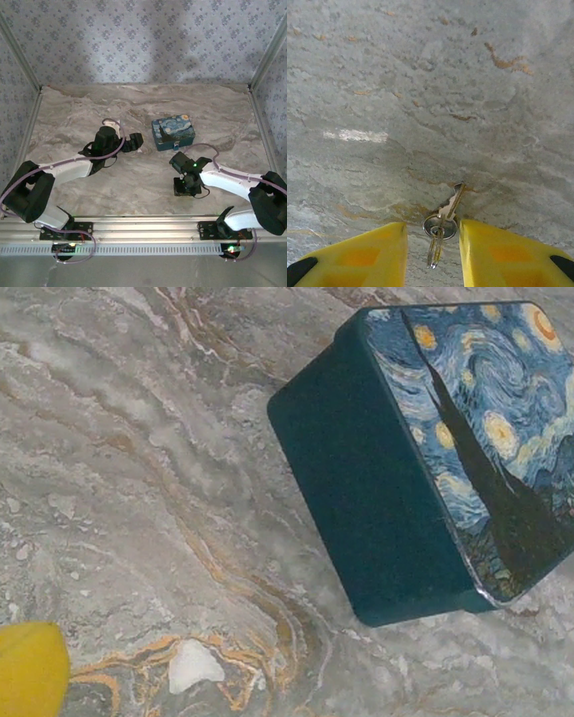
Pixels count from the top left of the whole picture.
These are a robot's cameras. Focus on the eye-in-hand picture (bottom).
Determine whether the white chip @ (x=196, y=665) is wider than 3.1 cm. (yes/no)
No.
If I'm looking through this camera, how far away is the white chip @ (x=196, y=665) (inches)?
7.6 in.
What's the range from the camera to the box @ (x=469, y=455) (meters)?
0.213 m.
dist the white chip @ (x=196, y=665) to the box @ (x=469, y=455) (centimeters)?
13.4 cm.
